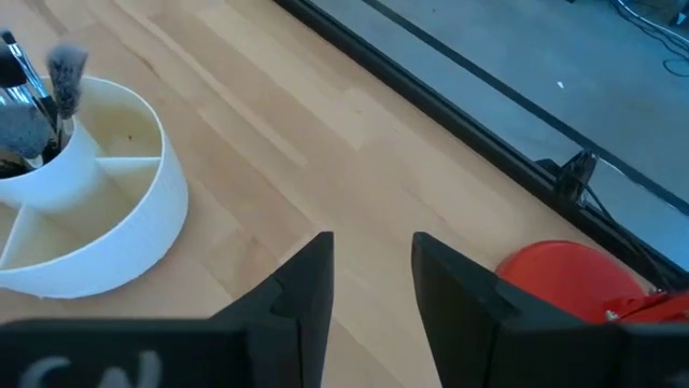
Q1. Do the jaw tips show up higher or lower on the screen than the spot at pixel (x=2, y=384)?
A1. Higher.

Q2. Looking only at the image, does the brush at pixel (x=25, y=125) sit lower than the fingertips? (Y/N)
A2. N.

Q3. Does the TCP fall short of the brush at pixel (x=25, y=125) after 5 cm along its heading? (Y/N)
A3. Y.

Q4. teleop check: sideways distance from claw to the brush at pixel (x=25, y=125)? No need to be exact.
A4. 18 cm left.

